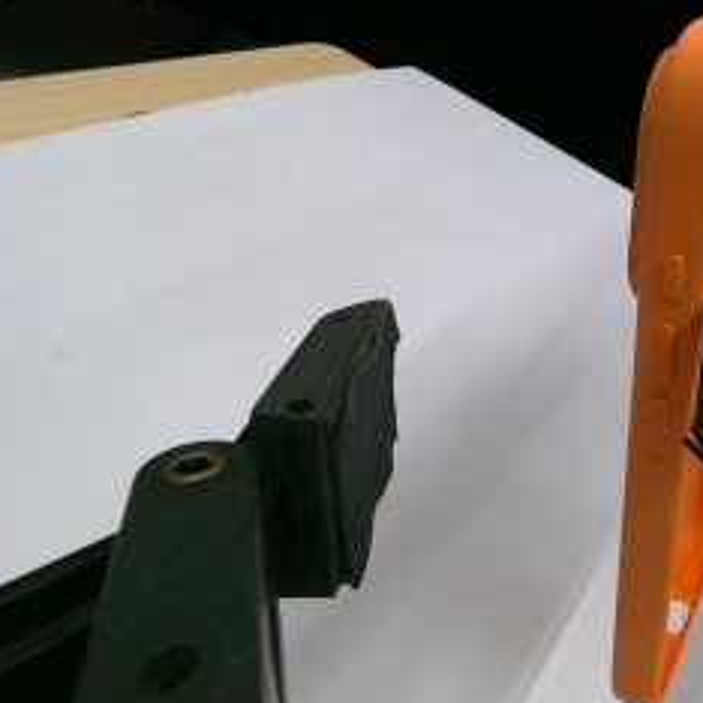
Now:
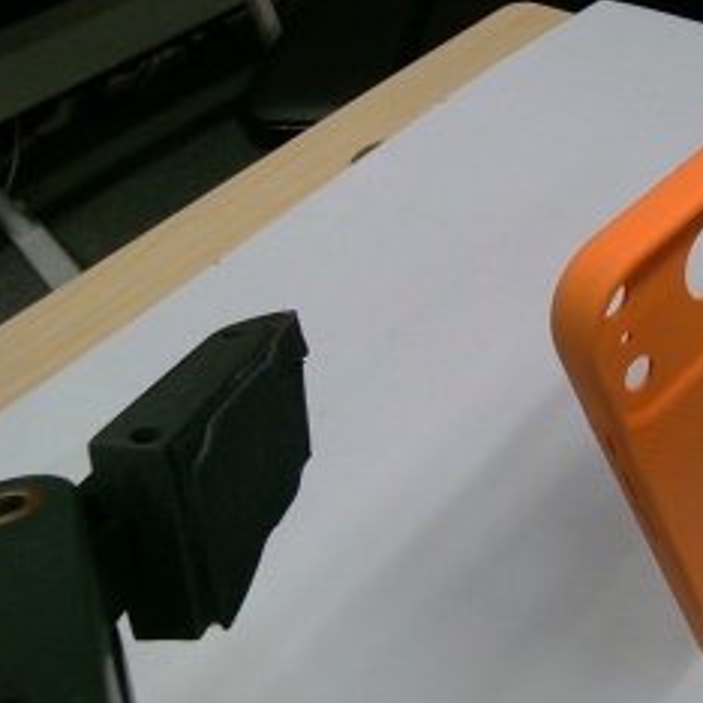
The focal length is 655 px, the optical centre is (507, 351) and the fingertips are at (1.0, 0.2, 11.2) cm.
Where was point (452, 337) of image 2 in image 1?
[245, 308]
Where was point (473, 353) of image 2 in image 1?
[270, 327]
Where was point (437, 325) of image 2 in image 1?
[228, 293]
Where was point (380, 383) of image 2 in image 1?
[151, 338]
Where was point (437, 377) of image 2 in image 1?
[226, 343]
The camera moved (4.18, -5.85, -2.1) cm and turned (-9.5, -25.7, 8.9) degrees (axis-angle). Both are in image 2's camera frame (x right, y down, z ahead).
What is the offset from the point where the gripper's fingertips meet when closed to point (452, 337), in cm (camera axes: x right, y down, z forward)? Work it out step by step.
Match in image 1: (245, 308)
Lens distortion: small
With the camera's turn undone = (245, 308) rotated by (9.5, 25.7, -8.9) degrees = (538, 220)
Parallax in y = 220 - 337 = -117 px
Pixels from centre = 220 - 351 = -131 px
Depth = (focal length * move down - pixels from centre * move ahead) / parallax = (655 * (-5.85) - (-131) * (-2.1)) / (-117) = (-3831.75 - 275.1) / (-117) = -4106.85 / (-117) = 35.1 cm
Right of the camera = (x - centre x) * depth / focal length = (452 - 507) * 35.1 / 655 = -2.9 cm
Down from the camera = (y - centre y) * depth / focal length = (337 - 351) * 35.1 / 655 = -0.8 cm
Offset = (right, down, depth) - fingertips = (-2.9, -0.8, 35.1) - (1.0, 0.2, 11.2) = (-3.9, -1.0, 23.9) cm
Would closing now pinch that exact spot? no
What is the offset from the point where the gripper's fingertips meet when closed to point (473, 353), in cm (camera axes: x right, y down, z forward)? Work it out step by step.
Match in image 1: (270, 327)
Lens distortion: small
With the camera's turn undone = (270, 327) rotated by (9.5, 25.7, -8.9) degrees = (563, 233)
Parallax in y = 233 - 353 = -120 px
Pixels from centre = 233 - 351 = -118 px
Depth = (focal length * move down - pixels from centre * move ahead) / parallax = (655 * (-5.85) - (-118) * (-2.1)) / (-120) = (-3831.75 - 247.8) / (-120) = -4079.55 / (-120) = 34.0 cm
Right of the camera = (x - centre x) * depth / focal length = (473 - 507) * 34.0 / 655 = -1.8 cm
Down from the camera = (y - centre y) * depth / focal length = (353 - 351) * 34.0 / 655 = 0.1 cm
Offset = (right, down, depth) - fingertips = (-1.8, 0.1, 34.0) - (1.0, 0.2, 11.2) = (-2.8, -0.1, 22.8) cm
Would closing now pinch that exact spot? no
